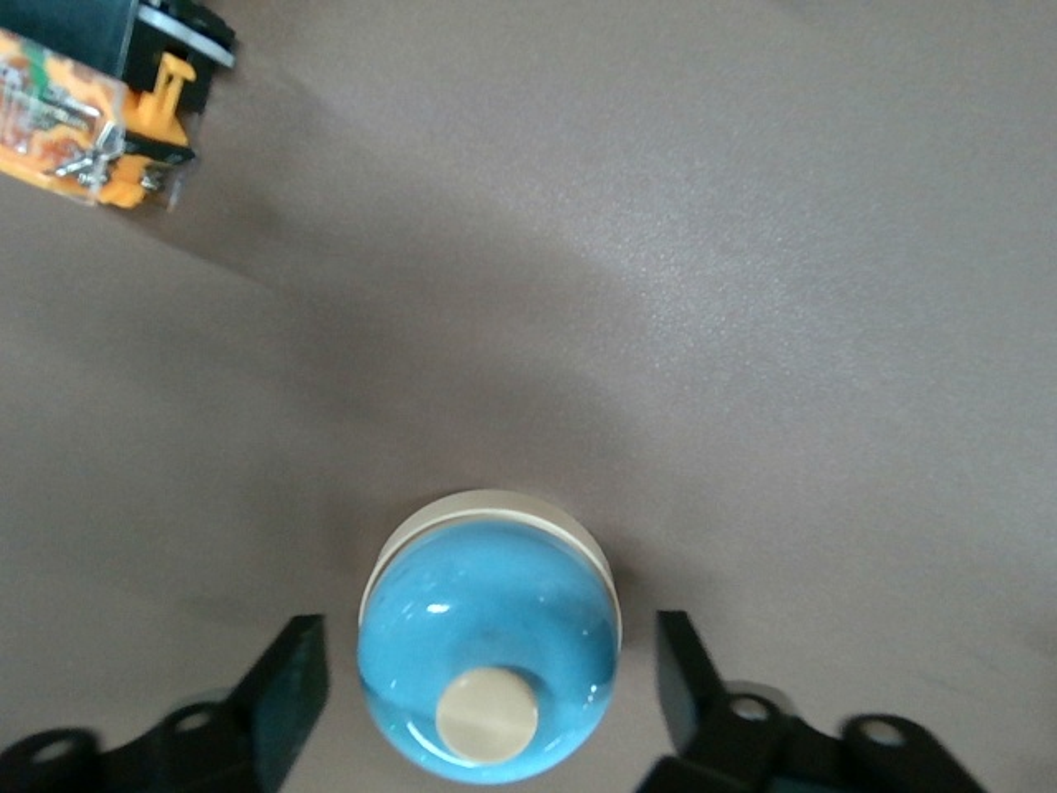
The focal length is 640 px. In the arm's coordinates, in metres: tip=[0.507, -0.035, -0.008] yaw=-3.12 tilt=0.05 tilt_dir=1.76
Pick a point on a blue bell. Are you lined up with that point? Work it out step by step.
Blue bell: at (491, 648)
Where the gripper would land: (490, 631)
Offset right in the image ≈ 0.002 m
Offset up in the image ≈ 0.017 m, ignoring height (the point only appears below the landing spot because of the viewpoint)
Image right, in the arm's axes = (cos(yaw), sin(yaw)) = (cos(-3.12), sin(-3.12)) = (-1.000, -0.022)
Image up, in the arm's axes = (-sin(yaw), cos(yaw)) = (0.022, -1.000)
Move = offset right × image right + offset up × image up = 0.002 × (-1.000, -0.022) + 0.017 × (0.022, -1.000) = (-0.002, -0.017) m
Target = tip + move = (0.507, -0.035) + (-0.002, -0.017) = (0.505, -0.052) m
Length of the move = √((-0.002)² + (-0.017)²) = 0.017 m
Lined up (within 0.02 m)? 0.017 < 0.02, so yes
